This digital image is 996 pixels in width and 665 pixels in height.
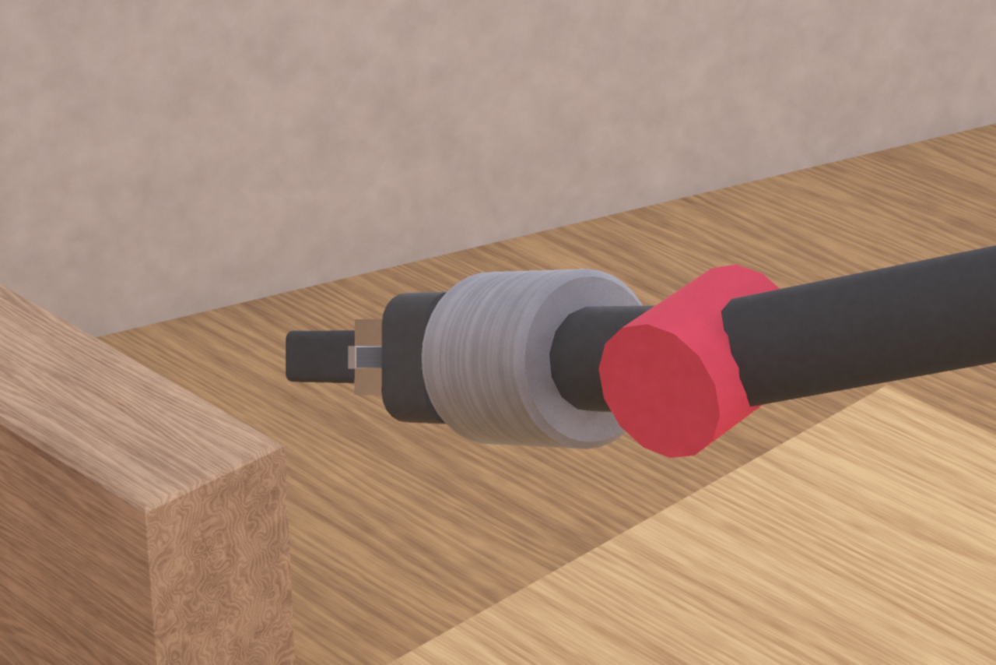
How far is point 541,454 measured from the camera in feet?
11.174

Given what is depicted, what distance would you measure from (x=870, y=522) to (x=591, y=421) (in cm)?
67.1

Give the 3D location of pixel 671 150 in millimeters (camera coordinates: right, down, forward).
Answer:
(237, -249, 3950)

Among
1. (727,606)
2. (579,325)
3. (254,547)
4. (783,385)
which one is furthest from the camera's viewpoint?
(254,547)

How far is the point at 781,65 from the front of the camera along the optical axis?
3.973m

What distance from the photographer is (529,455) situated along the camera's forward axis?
3.403 meters

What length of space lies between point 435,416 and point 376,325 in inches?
2.41

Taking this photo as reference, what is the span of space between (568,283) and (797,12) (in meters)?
2.845

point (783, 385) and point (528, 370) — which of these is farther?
point (528, 370)

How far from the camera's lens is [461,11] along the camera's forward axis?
12.124 feet

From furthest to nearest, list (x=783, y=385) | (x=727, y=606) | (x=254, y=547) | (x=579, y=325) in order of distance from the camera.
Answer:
(x=254, y=547), (x=727, y=606), (x=579, y=325), (x=783, y=385)

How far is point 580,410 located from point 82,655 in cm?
143.9

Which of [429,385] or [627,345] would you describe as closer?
[627,345]

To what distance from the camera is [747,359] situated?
3.530 feet

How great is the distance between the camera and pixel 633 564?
176.2 centimetres

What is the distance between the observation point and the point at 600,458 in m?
3.397

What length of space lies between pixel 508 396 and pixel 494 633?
1.856ft

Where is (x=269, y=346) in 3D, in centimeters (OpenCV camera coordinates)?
(-28.8, 1.7, 363.6)

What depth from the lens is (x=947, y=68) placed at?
411.4cm

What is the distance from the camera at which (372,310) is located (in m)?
3.717

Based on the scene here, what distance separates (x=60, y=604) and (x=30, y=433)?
16.3cm

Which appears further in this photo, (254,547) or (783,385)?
(254,547)

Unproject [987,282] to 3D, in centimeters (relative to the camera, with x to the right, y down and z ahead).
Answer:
(17.5, -1.8, 103.0)
